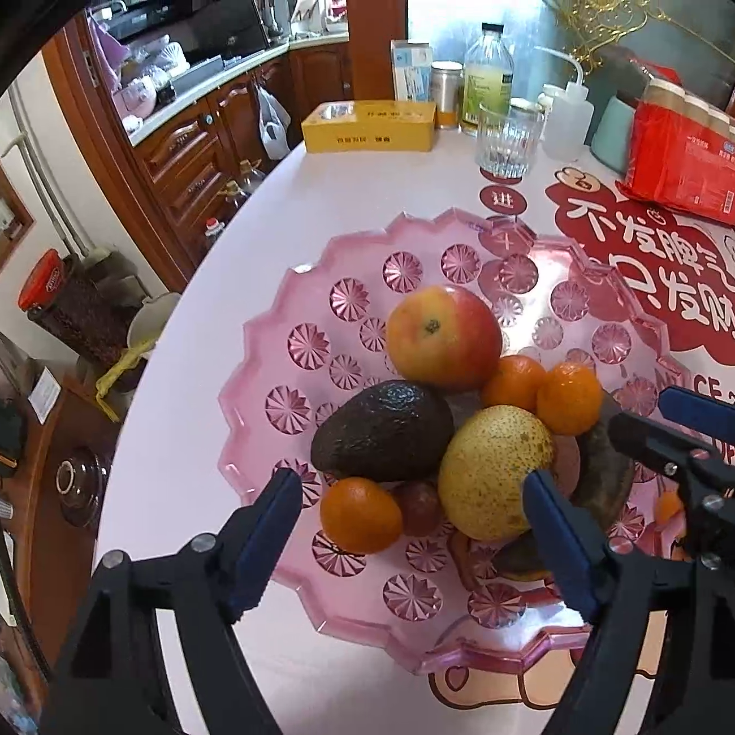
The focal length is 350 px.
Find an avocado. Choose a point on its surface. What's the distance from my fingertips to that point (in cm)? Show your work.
Where the fingertips would meet: at (407, 474), depth ≈ 13.1 cm
Avocado: at (396, 429), depth ≈ 17.1 cm
Ahead = object depth − fingertip depth = 17.1 − 13.1 = 4.0 cm
Right of the fingertips ≈ -0.6 cm
Down from the fingertips ≈ -1.2 cm
Distance = √(ahead² + right² + down²) = √(4.0² + (-0.6)² + (-1.2)²) = 4.2 cm
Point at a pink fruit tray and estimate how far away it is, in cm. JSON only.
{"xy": [314, 350], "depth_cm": 21.2}
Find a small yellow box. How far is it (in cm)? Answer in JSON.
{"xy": [377, 123], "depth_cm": 36.6}
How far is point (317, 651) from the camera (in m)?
0.166
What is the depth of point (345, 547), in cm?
14.5
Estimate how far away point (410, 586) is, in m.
0.153
